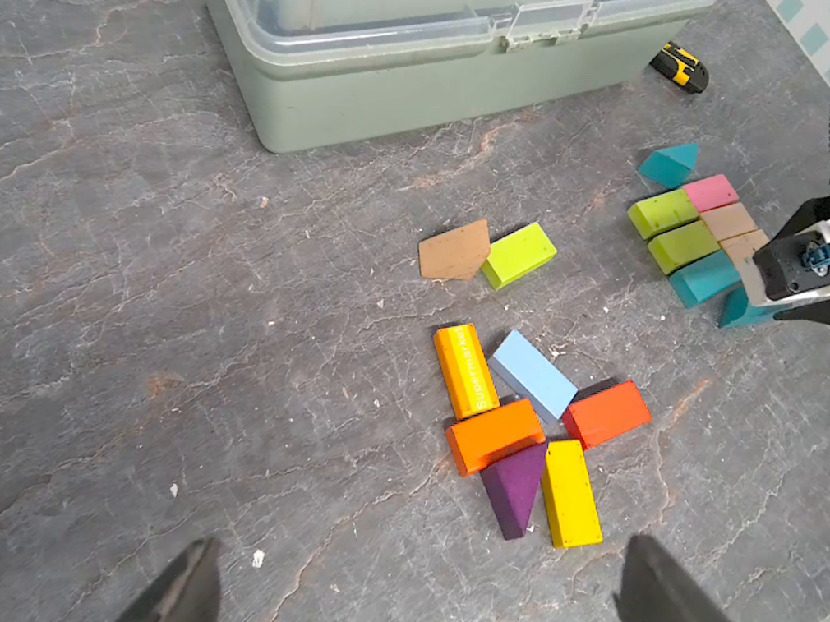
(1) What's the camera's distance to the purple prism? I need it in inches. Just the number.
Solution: 13.2
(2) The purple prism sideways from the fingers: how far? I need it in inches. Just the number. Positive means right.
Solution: 2.3
